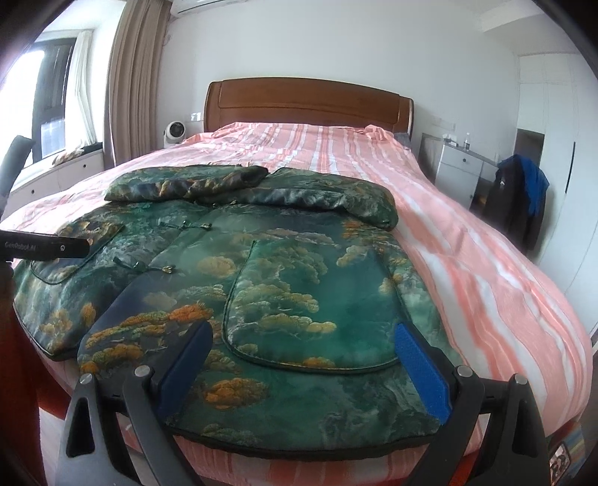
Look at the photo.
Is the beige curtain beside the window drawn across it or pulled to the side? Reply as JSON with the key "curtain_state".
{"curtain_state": "pulled to the side"}

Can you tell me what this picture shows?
A bedroom seen past a gripper with blue pads, with a green patterned padded garment laid out on a bed that has pink and white striped bedding and a wooden headboard.

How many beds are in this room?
There is one bed in view.

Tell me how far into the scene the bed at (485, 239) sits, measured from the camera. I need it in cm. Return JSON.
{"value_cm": 42}

